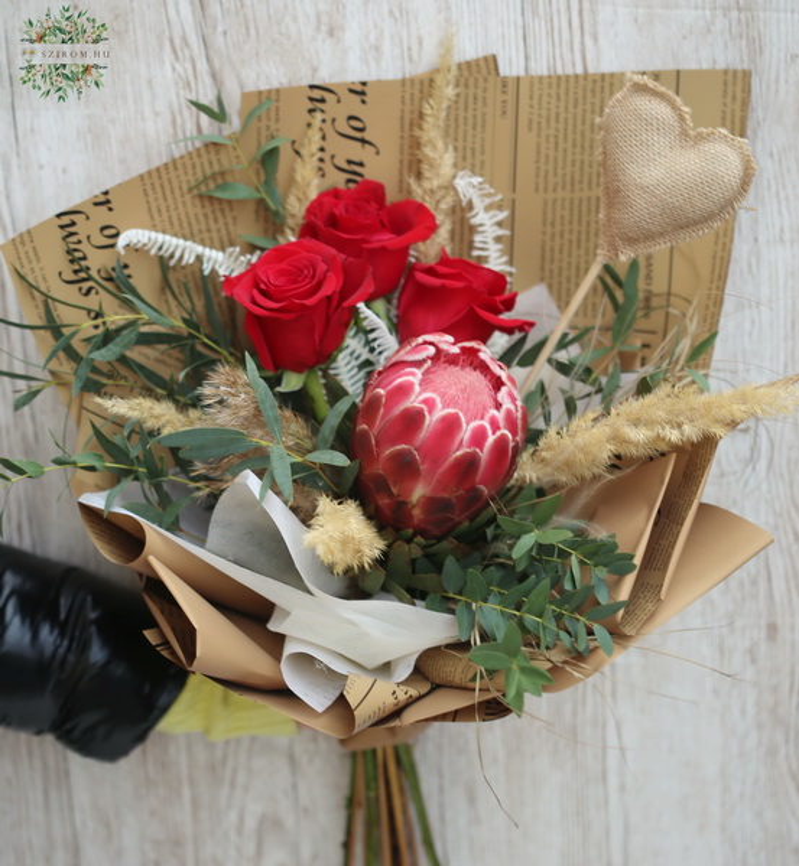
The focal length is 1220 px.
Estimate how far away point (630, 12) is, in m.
0.703
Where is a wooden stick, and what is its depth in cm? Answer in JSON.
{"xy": [562, 324], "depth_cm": 60.0}
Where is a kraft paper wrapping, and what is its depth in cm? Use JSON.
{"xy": [439, 668], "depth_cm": 58.5}
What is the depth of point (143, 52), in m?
0.686
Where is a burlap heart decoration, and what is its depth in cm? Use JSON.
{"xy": [663, 172], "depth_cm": 58.1}
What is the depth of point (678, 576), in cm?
59.1
